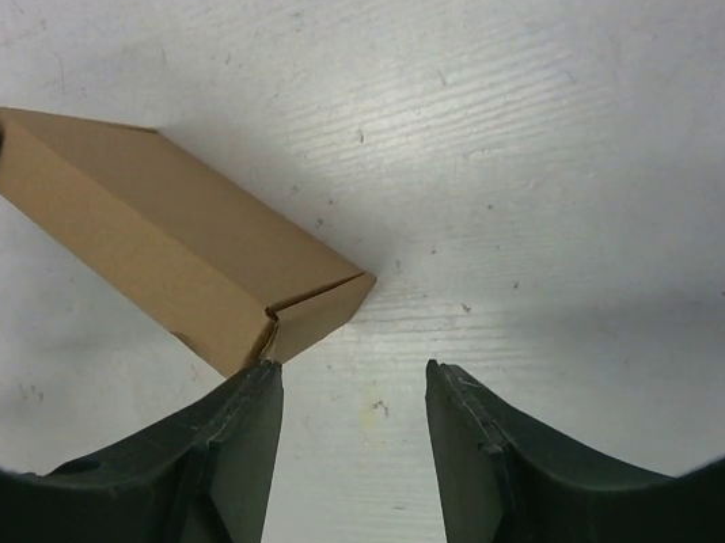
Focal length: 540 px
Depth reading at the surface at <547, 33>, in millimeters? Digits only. 182
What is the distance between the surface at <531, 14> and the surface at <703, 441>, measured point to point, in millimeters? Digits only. 161
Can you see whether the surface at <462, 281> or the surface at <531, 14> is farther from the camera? surface at <462, 281>
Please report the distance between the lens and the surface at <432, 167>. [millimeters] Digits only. 206
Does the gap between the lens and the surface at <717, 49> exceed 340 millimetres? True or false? False
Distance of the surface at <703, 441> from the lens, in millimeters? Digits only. 188
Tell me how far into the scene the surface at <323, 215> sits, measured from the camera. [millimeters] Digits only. 228
